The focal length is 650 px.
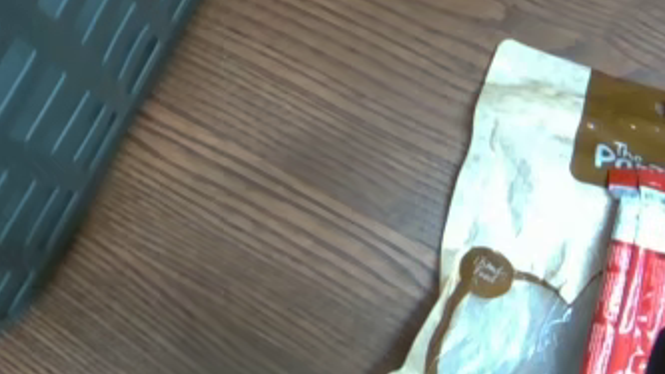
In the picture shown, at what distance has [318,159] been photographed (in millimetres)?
308

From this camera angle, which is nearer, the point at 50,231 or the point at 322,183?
the point at 50,231

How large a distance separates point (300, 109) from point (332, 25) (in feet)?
0.149

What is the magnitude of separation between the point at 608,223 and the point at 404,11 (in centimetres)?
13.4

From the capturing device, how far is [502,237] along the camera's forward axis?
29.2 centimetres

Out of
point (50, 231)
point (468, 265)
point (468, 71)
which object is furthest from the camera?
point (468, 71)

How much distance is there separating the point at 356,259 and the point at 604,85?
0.458ft

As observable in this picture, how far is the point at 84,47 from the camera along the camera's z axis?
20.4 centimetres

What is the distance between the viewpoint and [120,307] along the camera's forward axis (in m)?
0.302

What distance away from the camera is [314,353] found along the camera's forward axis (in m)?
0.295

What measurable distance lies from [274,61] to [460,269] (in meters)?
0.131

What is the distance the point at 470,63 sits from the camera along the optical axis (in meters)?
0.311

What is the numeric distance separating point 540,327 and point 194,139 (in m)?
0.175

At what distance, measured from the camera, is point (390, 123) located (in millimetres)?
309

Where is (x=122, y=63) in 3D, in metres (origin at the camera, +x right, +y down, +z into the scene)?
(-0.080, -0.047, 0.239)

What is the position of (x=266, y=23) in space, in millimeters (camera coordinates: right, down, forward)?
(-33, -82, 319)

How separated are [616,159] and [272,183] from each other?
0.500ft

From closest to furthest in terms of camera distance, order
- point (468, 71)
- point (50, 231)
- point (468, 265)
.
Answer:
point (50, 231) → point (468, 265) → point (468, 71)

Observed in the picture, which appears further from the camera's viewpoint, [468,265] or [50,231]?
[468,265]

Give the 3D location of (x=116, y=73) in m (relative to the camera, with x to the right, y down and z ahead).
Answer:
(-0.082, -0.043, 0.239)

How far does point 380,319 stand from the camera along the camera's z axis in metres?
0.296

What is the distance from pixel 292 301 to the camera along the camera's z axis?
0.299 m

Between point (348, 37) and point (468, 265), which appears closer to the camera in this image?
point (468, 265)
